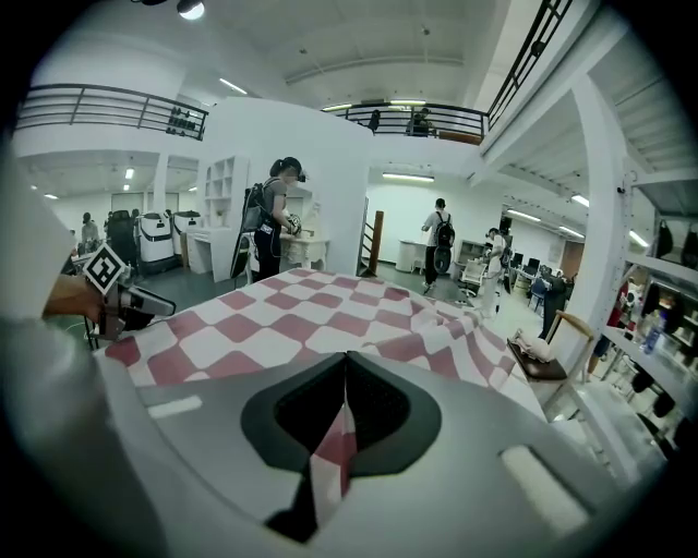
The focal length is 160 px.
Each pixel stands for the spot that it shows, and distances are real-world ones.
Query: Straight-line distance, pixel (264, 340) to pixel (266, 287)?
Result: roughly 23 centimetres
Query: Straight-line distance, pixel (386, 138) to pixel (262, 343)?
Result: roughly 384 centimetres
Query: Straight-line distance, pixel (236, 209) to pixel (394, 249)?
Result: roughly 355 centimetres
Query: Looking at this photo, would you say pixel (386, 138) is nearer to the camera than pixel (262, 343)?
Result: no
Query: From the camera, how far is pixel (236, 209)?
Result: roughly 212 centimetres
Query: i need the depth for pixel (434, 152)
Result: roughly 253 centimetres
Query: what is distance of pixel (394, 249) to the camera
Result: roughly 418 centimetres
